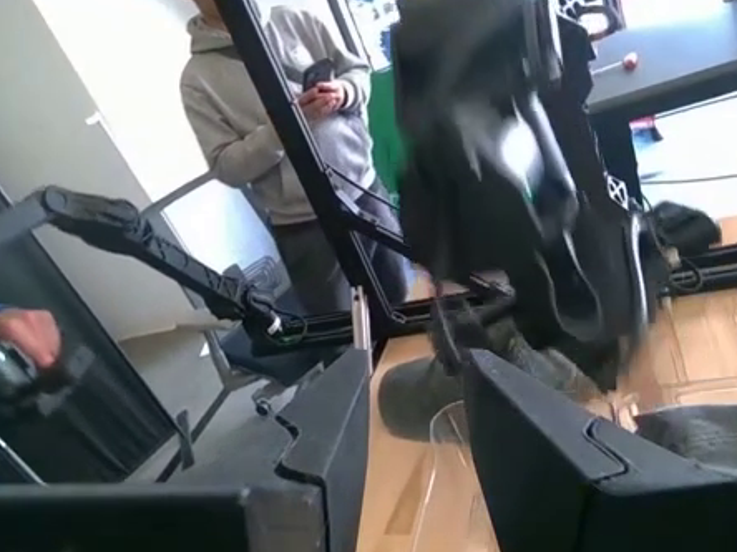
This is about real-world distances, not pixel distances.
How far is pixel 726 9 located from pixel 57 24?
2.624 m

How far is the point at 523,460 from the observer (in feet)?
0.244

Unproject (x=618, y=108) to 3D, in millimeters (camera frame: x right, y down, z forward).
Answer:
(504, -338, 1067)

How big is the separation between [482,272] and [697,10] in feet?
5.195

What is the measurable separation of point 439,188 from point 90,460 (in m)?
2.579

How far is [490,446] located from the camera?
0.285 ft

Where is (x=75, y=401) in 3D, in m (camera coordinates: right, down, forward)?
(-1.242, 0.535, 2.259)

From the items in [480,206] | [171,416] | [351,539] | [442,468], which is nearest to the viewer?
[351,539]

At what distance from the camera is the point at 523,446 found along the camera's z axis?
0.074 m

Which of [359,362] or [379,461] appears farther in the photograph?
[379,461]

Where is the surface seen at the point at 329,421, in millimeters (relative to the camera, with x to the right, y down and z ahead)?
(-5, 20, 72)

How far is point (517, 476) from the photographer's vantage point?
0.077 meters

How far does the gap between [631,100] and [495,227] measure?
1.002 meters

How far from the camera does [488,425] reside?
8.7 cm

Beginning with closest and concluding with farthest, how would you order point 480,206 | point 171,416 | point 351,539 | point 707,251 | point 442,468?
1. point 351,539
2. point 480,206
3. point 442,468
4. point 707,251
5. point 171,416

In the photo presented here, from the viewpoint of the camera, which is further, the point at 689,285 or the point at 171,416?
the point at 171,416

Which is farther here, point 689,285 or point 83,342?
point 83,342

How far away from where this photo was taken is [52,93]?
2.570 meters

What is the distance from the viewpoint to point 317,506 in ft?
0.175

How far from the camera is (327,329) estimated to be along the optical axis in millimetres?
1018

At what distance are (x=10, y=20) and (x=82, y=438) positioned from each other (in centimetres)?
190.9

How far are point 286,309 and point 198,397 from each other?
2.094 metres

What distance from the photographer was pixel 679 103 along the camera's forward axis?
3.441 feet
